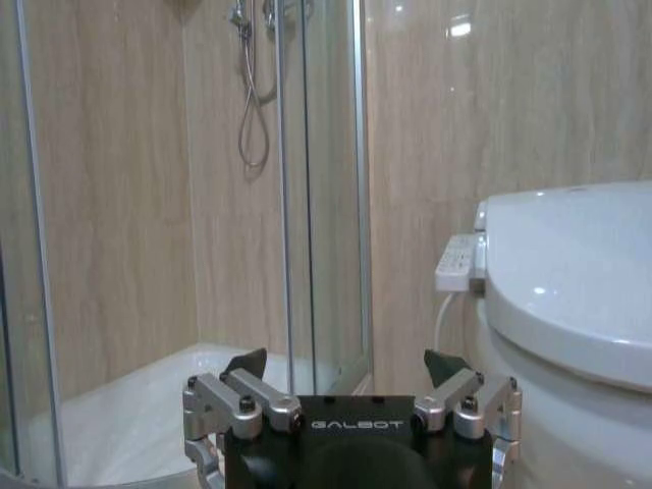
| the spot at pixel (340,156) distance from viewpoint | 1.10 m |
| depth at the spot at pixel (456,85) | 1.09 m |
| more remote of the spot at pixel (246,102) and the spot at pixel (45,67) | the spot at pixel (246,102) |
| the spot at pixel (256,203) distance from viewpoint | 1.42 m |
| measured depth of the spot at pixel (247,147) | 1.42 m |
